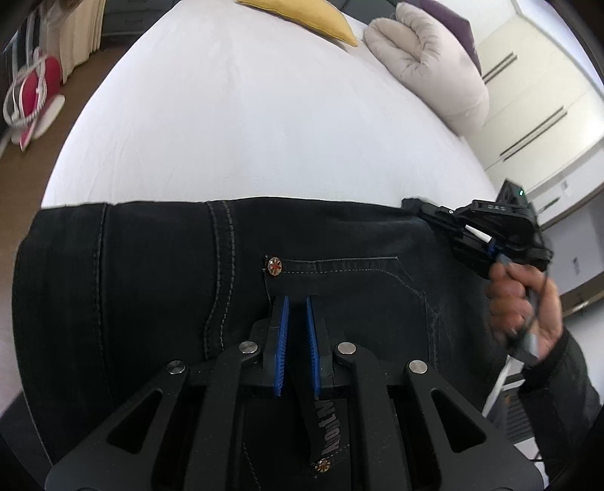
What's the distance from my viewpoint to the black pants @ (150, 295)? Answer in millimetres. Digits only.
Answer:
93
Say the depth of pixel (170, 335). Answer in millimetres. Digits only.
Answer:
94
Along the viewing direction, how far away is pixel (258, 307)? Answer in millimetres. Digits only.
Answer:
117
